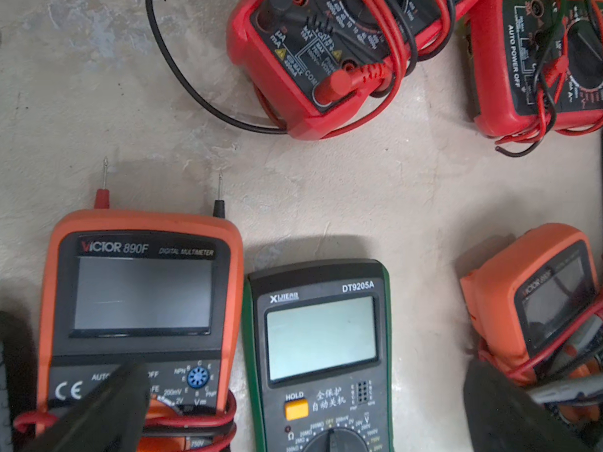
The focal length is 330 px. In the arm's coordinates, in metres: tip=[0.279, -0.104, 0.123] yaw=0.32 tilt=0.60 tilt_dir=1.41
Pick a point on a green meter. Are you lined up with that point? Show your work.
Green meter: pixel (322, 340)
Going straight down, the gripper lands at: (261, 304)
Offset right in the image ≈ 0.034 m
Offset up in the image ≈ -0.021 m
Image right, in the arm's axes = (cos(yaw), sin(yaw)) = (cos(0.32), sin(0.32)) = (0.949, 0.315)
Image up, in the arm's axes = (-sin(yaw), cos(yaw)) = (-0.315, 0.949)
Move = offset right · image right + offset up · image up = 0.034 · (0.949, 0.315) + (-0.021) · (-0.315, 0.949) = (0.039, -0.009) m
Target = tip + move = (0.279, -0.104) + (0.039, -0.009) = (0.318, -0.113) m
Length of the move = √(0.039² + (-0.009)²) = 0.040 m
Lined up (within 0.02 m)? 0.040 ≥ 0.02, so no
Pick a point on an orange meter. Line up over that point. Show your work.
Orange meter: pixel (140, 283)
Going straight down, the gripper lands at: (261, 304)
Offset right in the image ≈ -0.054 m
Offset up in the image ≈ 0.016 m
Image right, in the arm's axes = (cos(yaw), sin(yaw)) = (cos(0.32), sin(0.32)) = (0.949, 0.315)
Image up, in the arm's axes = (-sin(yaw), cos(yaw)) = (-0.315, 0.949)
Move = offset right · image right + offset up · image up = -0.054 · (0.949, 0.315) + 0.016 · (-0.315, 0.949) = (-0.056, -0.002) m
Target = tip + move = (0.279, -0.104) + (-0.056, -0.002) = (0.223, -0.106) m
Length of the move = √((-0.056)² + (-0.002)²) = 0.056 m
Lined up before the move (within 0.02 m)? 0.056 ≥ 0.02, so no
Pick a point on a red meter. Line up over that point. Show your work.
Red meter: pixel (569, 61)
Going straight down, the gripper lands at: (261, 304)
Offset right in the image ≈ 0.201 m
Offset up in the image ≈ 0.137 m
Image right, in the arm's axes = (cos(yaw), sin(yaw)) = (cos(0.32), sin(0.32)) = (0.949, 0.315)
Image up, in the arm's axes = (-sin(yaw), cos(yaw)) = (-0.315, 0.949)
Move = offset right · image right + offset up · image up = 0.201 · (0.949, 0.315) + 0.137 · (-0.315, 0.949) = (0.148, 0.193) m
Target = tip + move = (0.279, -0.104) + (0.148, 0.193) = (0.427, 0.089) m
Length of the move = √(0.148² + 0.193²) = 0.243 m
Lined up before the move (within 0.02 m)? 0.243 ≥ 0.02, so no
